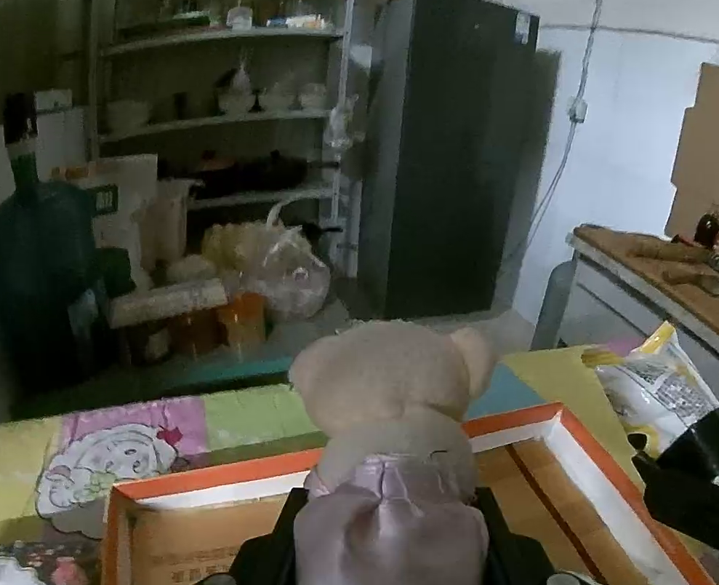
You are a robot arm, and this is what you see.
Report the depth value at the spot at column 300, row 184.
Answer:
Approx. 191 cm
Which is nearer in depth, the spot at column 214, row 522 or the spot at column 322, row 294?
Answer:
The spot at column 214, row 522
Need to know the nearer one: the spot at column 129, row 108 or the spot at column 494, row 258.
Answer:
The spot at column 129, row 108
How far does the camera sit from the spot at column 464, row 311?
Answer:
Approx. 221 cm
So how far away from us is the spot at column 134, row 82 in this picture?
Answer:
Approx. 159 cm
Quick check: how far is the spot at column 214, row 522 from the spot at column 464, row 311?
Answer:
Approx. 208 cm
